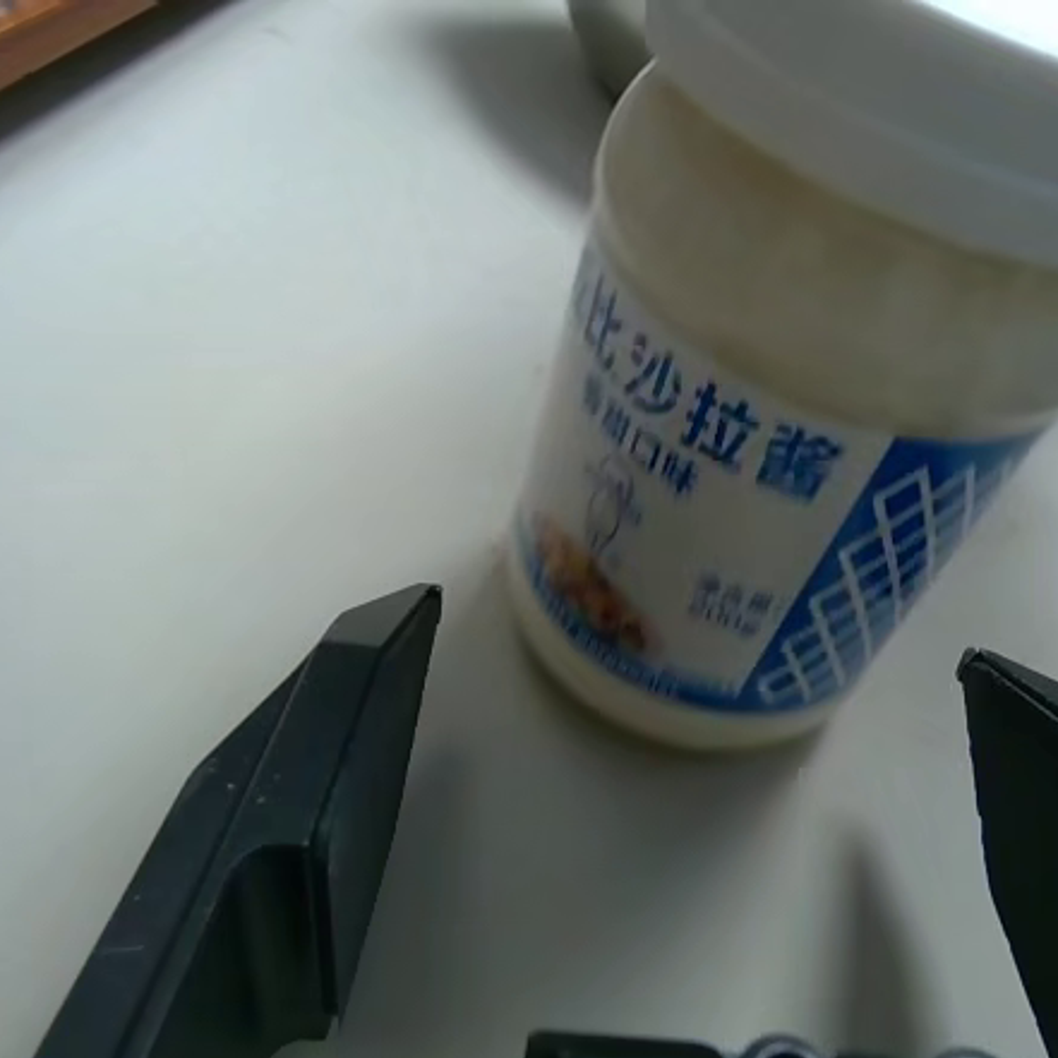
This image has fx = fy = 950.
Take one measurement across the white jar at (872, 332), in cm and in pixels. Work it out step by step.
True span ~ 5.1 cm
Endpoints: (605, 142), (1029, 445)
Span in pixels = sqrt((1029 - 605)**2 + (445 - 142)**2) = 521 px
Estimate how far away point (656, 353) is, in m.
0.091
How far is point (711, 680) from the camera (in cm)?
11.5
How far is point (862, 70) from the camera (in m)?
0.065
